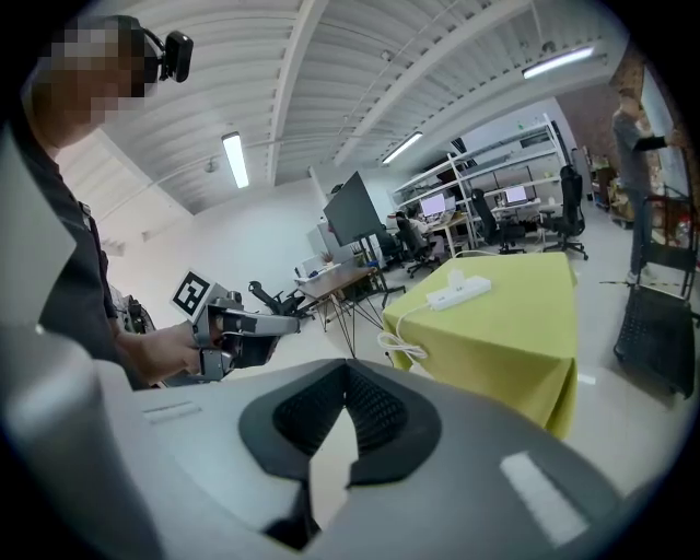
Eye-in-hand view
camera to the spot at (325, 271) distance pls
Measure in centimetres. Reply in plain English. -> Roughly 237 cm.
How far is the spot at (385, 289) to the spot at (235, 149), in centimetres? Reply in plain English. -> I get 262 cm.
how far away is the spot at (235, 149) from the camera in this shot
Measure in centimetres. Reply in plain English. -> Roughly 130 cm.
